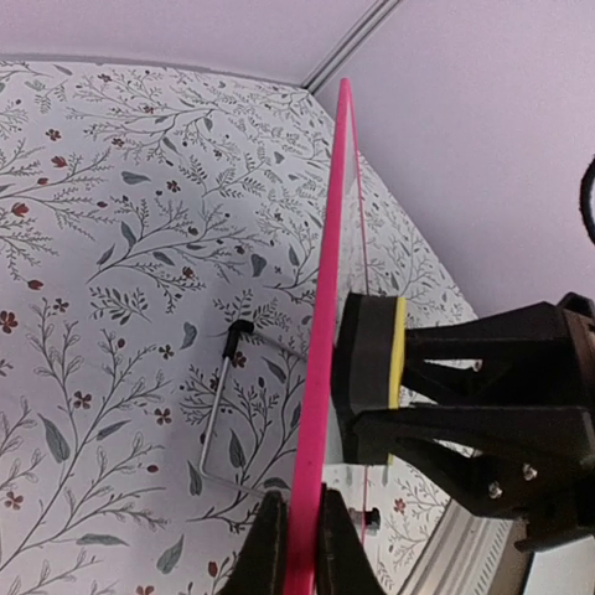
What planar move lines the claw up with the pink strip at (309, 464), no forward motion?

0.1 in right, 0.6 in up

